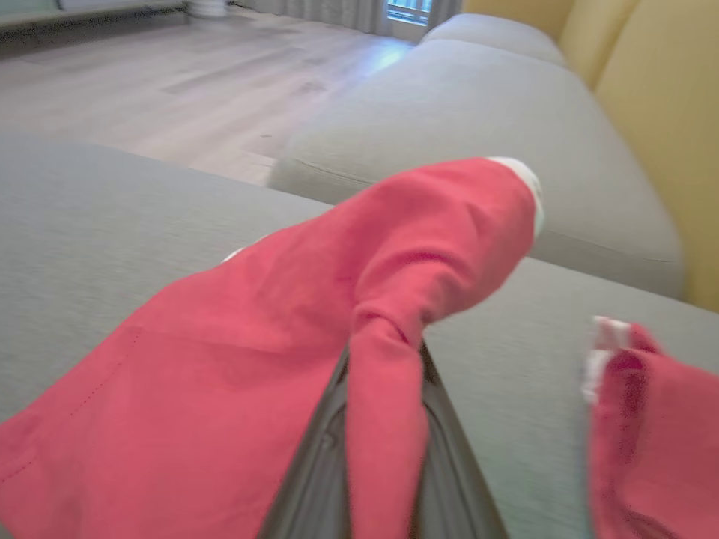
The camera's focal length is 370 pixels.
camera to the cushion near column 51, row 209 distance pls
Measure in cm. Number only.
26.6
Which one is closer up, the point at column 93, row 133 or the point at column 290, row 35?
point at column 93, row 133
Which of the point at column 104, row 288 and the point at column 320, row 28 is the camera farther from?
point at column 320, row 28
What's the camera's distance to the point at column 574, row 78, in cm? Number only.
106.6
